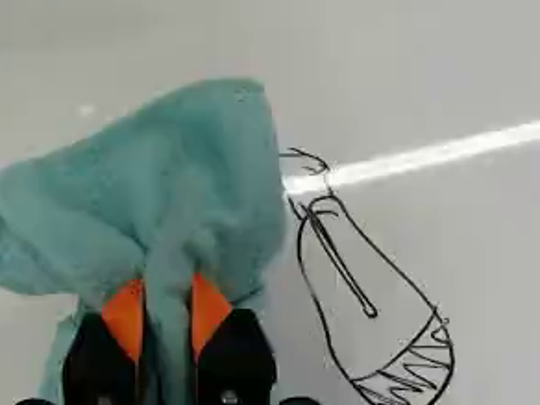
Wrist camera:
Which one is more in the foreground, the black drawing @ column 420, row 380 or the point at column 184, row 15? the black drawing @ column 420, row 380
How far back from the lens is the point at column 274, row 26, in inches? 15.9 in
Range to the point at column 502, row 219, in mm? 350 mm
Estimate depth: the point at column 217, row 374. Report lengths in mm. 127 mm
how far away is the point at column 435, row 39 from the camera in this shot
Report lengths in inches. 16.4 in
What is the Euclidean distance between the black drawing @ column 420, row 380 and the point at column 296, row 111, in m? 0.207 m
